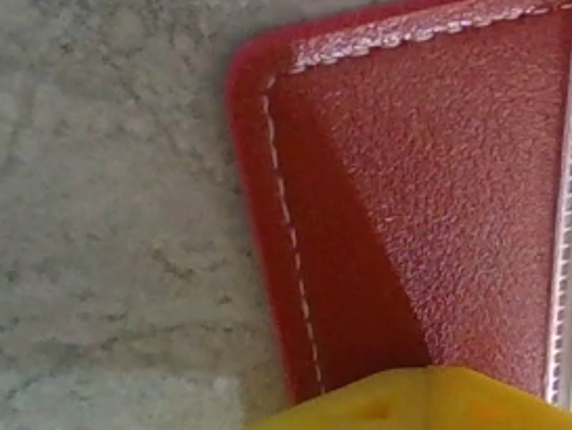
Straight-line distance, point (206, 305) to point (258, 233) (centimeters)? 1.0 cm.
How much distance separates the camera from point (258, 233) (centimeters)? 8.1 cm.
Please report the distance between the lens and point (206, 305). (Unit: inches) 3.4 in.
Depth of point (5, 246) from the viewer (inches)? 3.0 in.
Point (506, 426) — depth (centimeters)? 7.5 cm.
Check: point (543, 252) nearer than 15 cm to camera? Yes.
